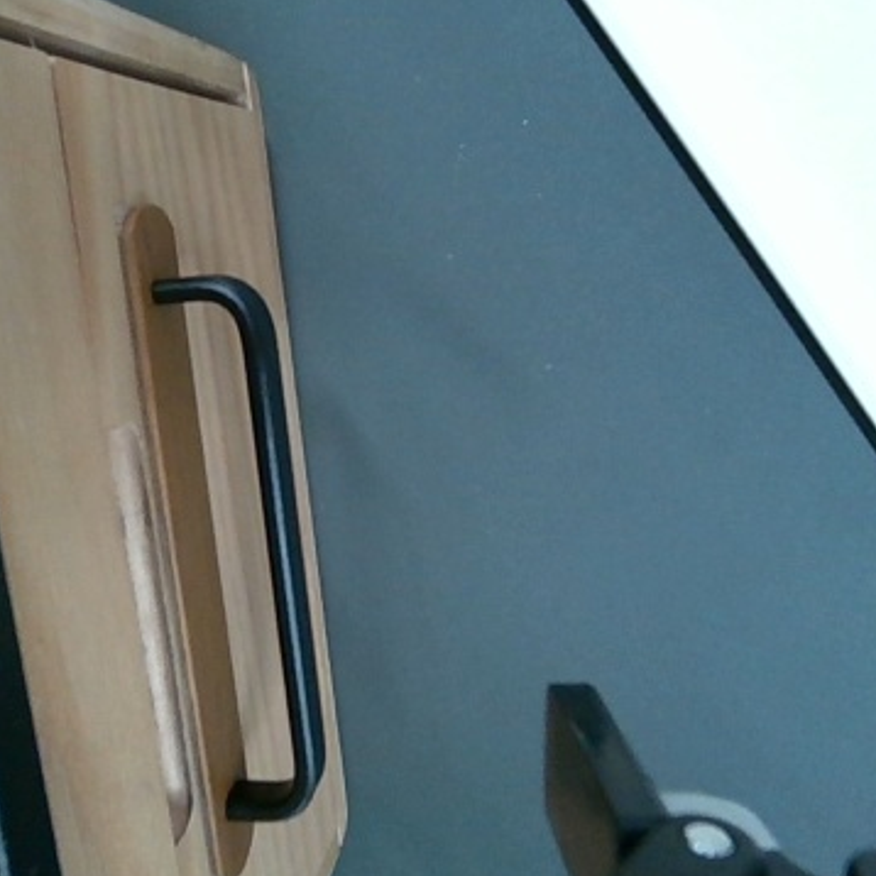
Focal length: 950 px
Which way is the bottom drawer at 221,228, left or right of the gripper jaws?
Relative to my fingers, the bottom drawer at 221,228 is on my left.

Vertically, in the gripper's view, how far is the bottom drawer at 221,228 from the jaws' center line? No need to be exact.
To bring the jaws onto the bottom drawer at 221,228 vertically in the wrist view, the gripper should travel 82 mm up.

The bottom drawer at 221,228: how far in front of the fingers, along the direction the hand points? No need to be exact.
Only counting the approach direction, the bottom drawer at 221,228 is forward of the fingertip plane by 187 mm.

